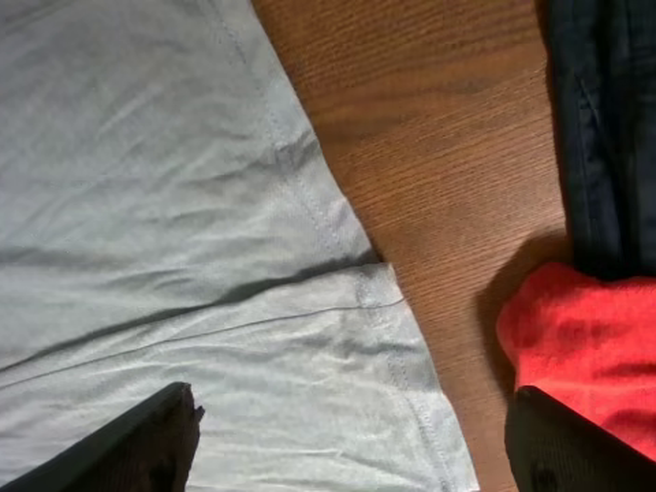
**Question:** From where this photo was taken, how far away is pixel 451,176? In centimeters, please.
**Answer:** About 20.1 centimeters

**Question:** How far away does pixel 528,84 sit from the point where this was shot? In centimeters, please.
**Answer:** About 18.3 centimeters

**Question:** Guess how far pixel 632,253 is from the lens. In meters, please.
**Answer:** About 0.183 meters

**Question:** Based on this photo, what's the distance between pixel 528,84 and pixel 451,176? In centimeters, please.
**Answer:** About 5.0 centimeters

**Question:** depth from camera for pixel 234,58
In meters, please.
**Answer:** About 0.196 meters

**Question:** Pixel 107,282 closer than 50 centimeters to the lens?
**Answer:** Yes

